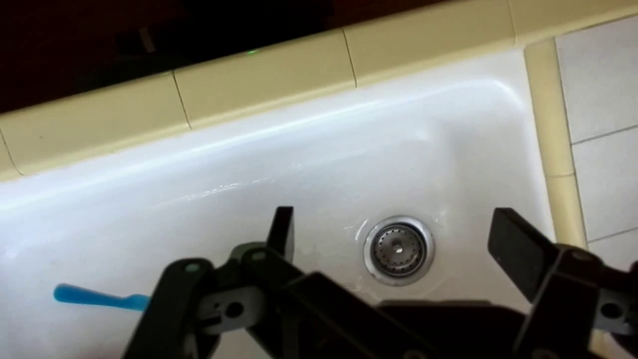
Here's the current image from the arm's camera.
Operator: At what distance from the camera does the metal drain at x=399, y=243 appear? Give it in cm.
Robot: It's roughly 57.1cm from the lens.
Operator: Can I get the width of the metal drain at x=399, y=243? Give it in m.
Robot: I'd say 0.109m.
